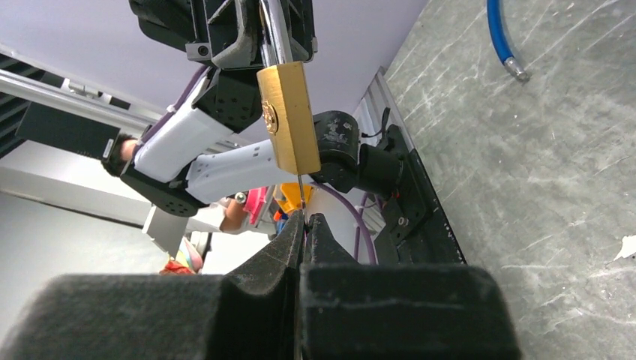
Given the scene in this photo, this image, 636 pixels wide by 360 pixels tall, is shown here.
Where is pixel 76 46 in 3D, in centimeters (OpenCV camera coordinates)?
(-49.8, -26.7, 64.9)

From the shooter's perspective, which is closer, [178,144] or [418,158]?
[178,144]

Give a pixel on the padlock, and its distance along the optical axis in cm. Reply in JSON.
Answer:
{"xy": [289, 112], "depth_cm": 11.0}

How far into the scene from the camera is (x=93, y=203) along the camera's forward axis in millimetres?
3025

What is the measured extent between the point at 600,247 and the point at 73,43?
868 millimetres

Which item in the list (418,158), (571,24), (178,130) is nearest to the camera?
(571,24)

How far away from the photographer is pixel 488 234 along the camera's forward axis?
29.3cm

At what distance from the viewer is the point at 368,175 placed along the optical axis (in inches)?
16.73

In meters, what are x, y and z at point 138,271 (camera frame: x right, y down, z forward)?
(-1.632, 0.815, 2.840)

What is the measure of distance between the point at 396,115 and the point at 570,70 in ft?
0.925

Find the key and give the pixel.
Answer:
[301,192]

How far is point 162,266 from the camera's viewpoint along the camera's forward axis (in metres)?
2.946

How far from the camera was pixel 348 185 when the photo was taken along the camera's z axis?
1.371ft

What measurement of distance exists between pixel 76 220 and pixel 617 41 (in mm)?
3759

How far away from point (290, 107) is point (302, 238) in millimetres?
44

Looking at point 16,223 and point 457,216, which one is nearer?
point 457,216

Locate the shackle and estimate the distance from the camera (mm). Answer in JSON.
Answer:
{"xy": [274, 30], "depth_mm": 121}

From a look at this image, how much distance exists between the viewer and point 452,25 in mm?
457

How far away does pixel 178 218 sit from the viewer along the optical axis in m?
0.923

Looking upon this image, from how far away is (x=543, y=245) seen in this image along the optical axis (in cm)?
24.2
